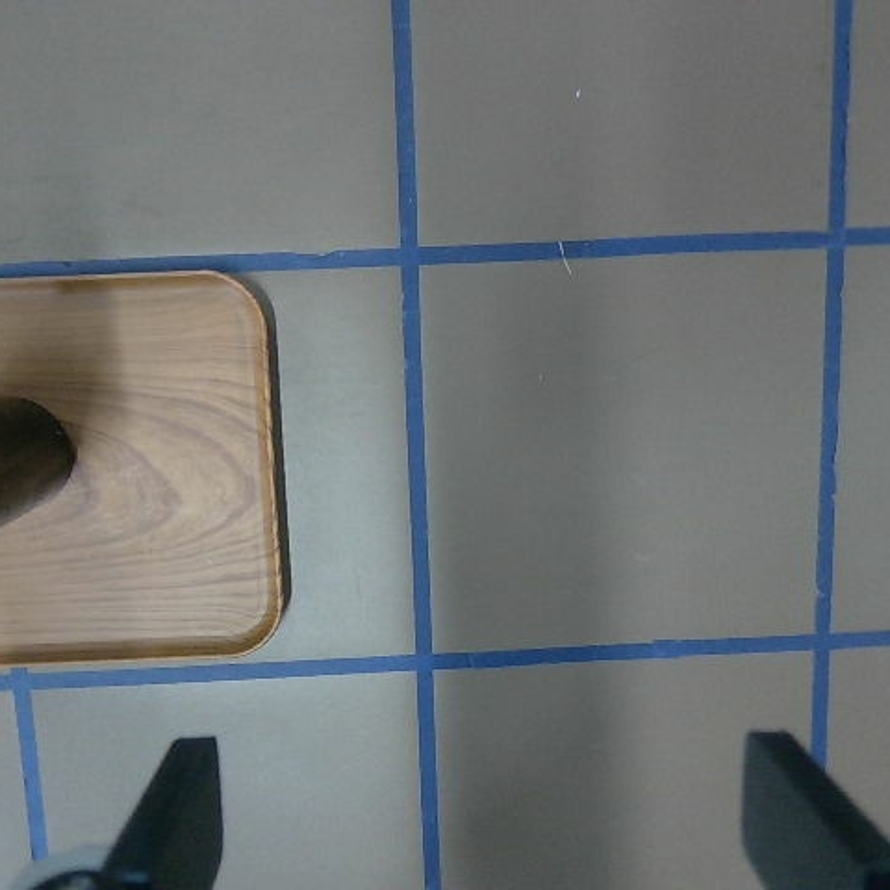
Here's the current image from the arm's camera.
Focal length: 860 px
How far do I shift left or right to line up with the tray at x=151, y=560? (in inches) No need to be exact.
left by 7

if the hand moves 10in straight ahead, does it still fall short of the tray at x=151, y=560
Write 1 for yes and 0 for no.
1

